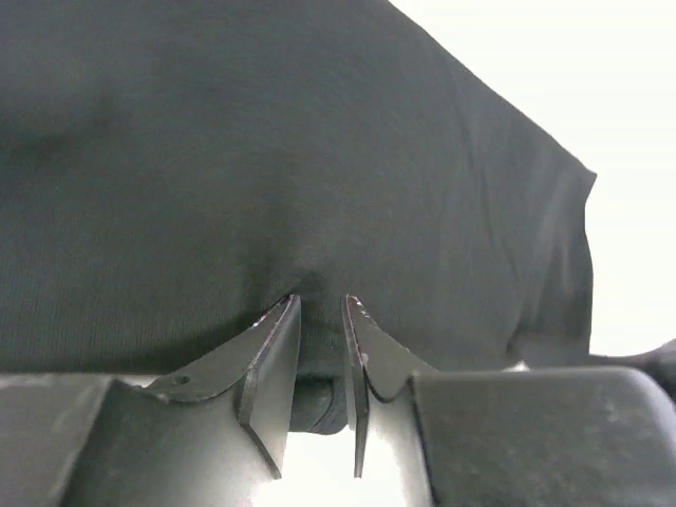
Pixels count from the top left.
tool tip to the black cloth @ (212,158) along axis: 0.024 m
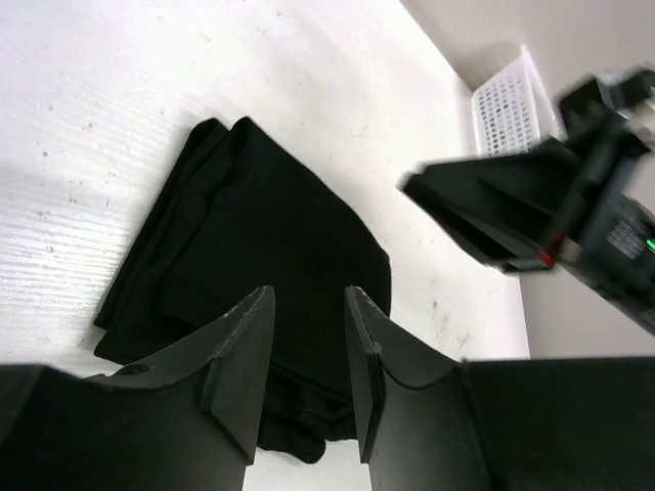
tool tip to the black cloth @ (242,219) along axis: 0.085 m
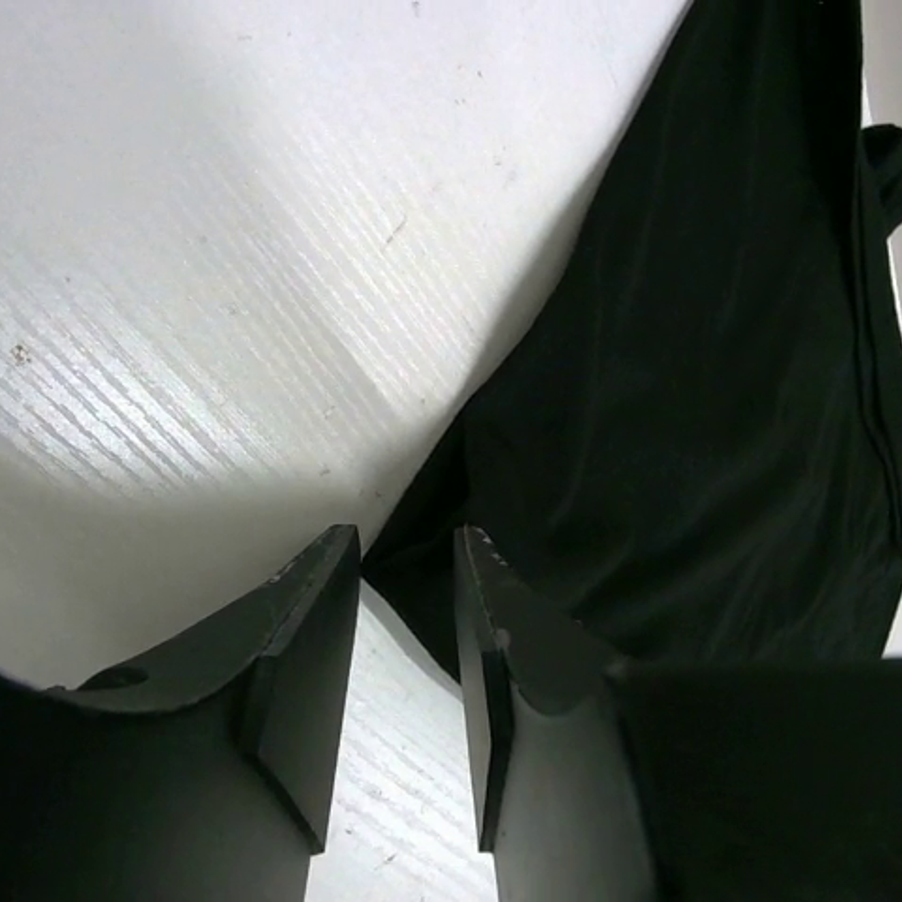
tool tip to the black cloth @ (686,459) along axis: 0.069 m
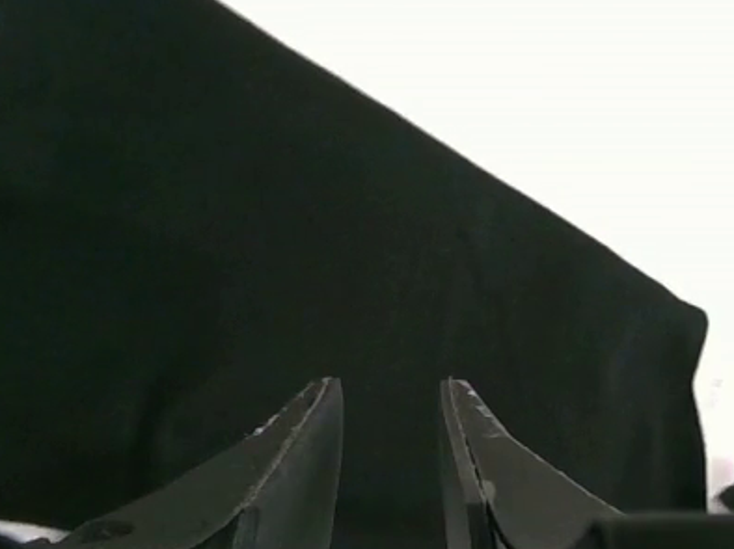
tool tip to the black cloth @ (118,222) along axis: 0.061 m
